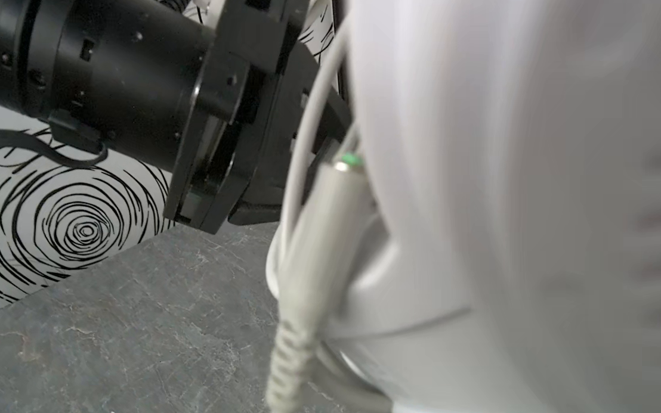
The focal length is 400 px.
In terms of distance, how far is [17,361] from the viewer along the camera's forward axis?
44.6 centimetres

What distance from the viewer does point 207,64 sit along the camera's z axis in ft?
0.40

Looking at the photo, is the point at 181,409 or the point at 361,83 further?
the point at 181,409

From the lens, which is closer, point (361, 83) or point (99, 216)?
point (361, 83)

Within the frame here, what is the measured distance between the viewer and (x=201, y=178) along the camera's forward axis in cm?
15.0

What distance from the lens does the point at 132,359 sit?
0.44 m

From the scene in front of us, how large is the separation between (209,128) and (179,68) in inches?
1.16

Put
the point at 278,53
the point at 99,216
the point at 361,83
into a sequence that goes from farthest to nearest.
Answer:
the point at 99,216 > the point at 278,53 > the point at 361,83

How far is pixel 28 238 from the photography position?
577 millimetres

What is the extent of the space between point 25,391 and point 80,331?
88 millimetres

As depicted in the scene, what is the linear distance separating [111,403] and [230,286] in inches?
7.51

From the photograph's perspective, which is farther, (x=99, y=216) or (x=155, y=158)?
(x=99, y=216)

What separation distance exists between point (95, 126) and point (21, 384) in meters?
0.46

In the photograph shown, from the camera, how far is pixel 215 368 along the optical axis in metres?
0.42

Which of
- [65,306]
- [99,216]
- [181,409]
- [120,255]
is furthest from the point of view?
[99,216]

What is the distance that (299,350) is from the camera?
69 millimetres

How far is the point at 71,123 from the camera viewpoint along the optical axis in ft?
0.44

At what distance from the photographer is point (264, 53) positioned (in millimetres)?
132

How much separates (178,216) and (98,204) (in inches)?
21.97

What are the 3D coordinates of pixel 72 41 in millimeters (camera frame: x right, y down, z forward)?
(-85, -51, 128)

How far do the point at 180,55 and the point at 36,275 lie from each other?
649 millimetres

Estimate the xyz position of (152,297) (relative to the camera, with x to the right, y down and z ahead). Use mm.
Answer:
(-245, 116, 516)

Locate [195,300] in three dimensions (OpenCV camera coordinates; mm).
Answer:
(-180, 117, 506)
